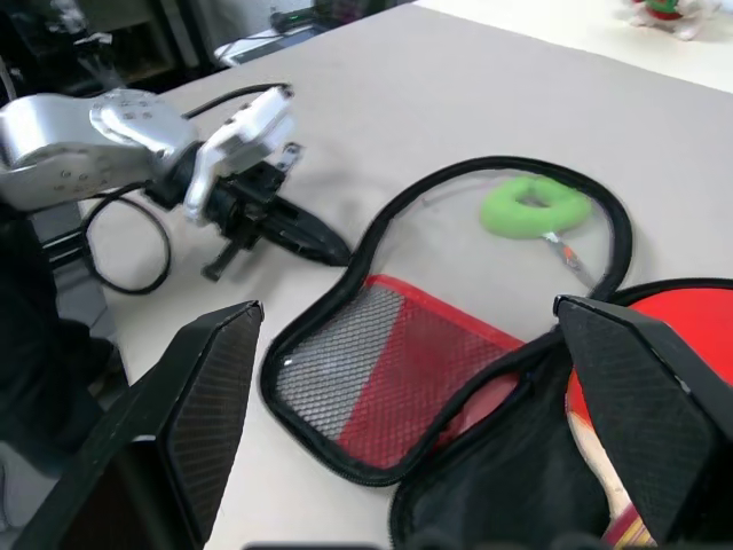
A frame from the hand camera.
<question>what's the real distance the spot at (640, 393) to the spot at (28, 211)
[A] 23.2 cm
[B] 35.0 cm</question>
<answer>[B]</answer>
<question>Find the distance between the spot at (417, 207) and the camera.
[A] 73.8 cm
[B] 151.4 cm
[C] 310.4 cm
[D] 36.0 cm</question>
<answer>[D]</answer>
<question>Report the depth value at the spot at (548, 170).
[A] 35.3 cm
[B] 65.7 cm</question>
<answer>[A]</answer>
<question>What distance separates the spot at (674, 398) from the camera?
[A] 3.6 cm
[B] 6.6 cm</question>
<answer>[B]</answer>
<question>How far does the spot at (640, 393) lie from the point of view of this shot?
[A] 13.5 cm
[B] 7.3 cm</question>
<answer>[B]</answer>
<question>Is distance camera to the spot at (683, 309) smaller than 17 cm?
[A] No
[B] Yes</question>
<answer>[A]</answer>
